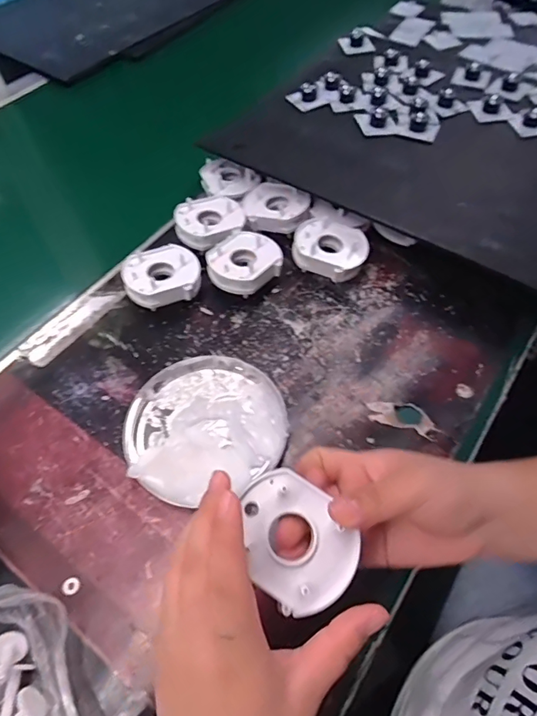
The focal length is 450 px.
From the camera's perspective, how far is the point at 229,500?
20.0 centimetres

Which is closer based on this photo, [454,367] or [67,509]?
[67,509]

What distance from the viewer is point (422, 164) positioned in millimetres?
493

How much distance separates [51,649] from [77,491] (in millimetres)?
105

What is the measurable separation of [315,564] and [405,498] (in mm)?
59

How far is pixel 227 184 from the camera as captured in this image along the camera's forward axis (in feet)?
1.659

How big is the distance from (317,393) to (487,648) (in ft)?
0.780

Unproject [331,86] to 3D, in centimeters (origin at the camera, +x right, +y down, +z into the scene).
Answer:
(7.8, -33.9, 56.1)

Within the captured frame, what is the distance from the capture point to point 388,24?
727mm

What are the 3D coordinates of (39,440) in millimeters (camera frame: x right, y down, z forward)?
(-191, 68, 374)

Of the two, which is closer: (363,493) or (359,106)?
(363,493)

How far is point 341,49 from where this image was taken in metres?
0.645

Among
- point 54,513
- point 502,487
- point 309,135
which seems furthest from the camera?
point 309,135

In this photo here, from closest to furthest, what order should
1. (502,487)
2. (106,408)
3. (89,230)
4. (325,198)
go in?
(502,487) → (106,408) → (325,198) → (89,230)

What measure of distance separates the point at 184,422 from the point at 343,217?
260mm

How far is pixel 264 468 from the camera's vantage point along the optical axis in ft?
1.156

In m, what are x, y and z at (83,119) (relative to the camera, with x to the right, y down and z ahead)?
(-0.337, -0.434, 0.818)

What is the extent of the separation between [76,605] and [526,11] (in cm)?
101.9

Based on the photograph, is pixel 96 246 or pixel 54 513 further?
pixel 96 246

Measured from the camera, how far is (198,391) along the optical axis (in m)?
0.395

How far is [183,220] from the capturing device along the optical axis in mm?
460

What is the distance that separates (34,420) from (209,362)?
156mm

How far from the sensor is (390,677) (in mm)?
526
